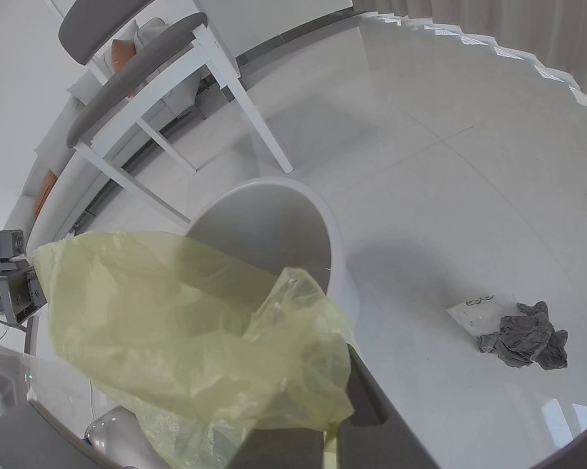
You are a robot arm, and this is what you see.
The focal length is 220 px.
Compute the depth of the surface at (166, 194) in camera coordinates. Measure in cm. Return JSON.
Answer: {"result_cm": 93.6}
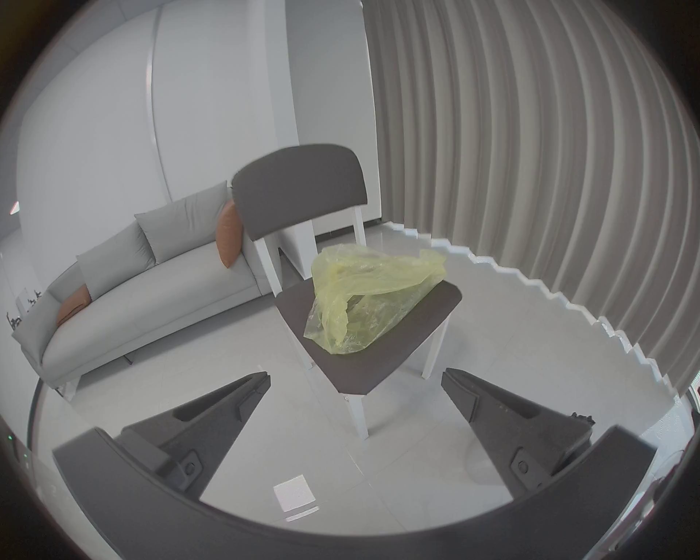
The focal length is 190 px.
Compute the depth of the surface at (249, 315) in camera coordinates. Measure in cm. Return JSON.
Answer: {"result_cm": 113.2}
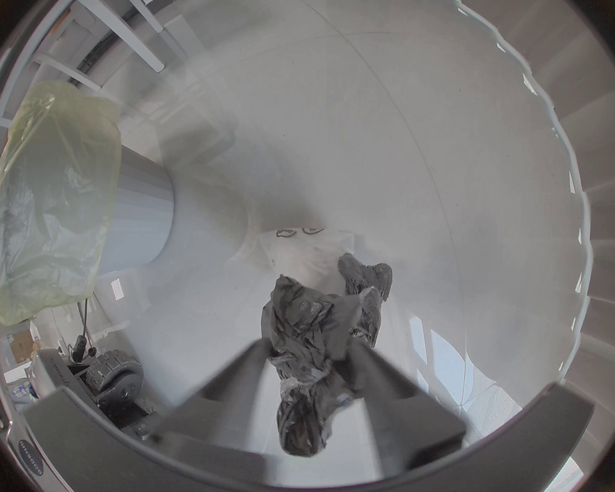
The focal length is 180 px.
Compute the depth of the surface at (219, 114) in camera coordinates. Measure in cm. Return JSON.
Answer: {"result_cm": 22.8}
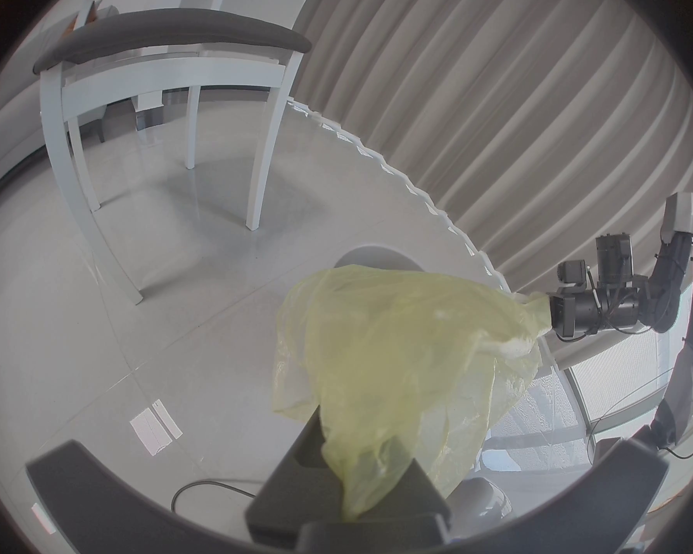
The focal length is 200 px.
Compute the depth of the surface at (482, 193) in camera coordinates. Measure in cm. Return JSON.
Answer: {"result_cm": 97.8}
